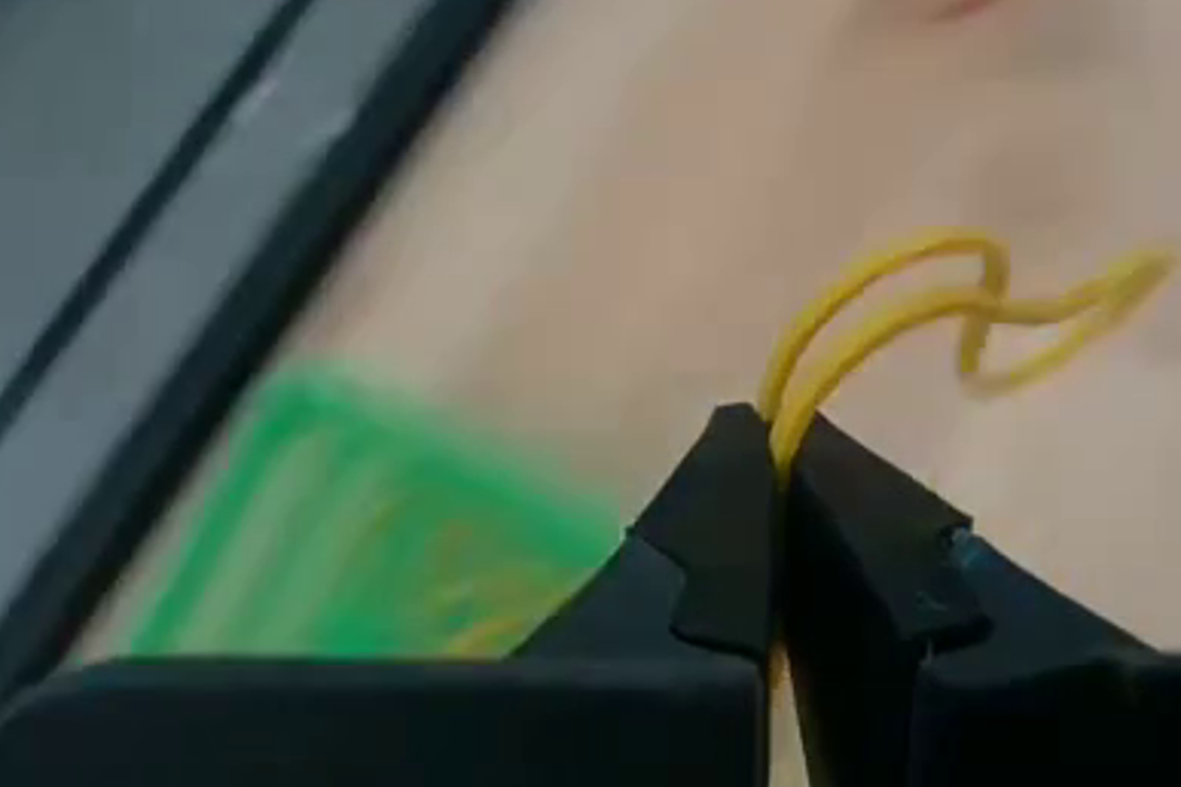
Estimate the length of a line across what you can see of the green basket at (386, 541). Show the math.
Actual span ≈ 11.0 cm
Edge pixels: (192, 513), (613, 519)
Apparent span = √((613 - 192)² + (519 - 513)²) = 421 px
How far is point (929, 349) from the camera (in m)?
0.269
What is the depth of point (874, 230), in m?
0.286
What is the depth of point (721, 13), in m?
0.329
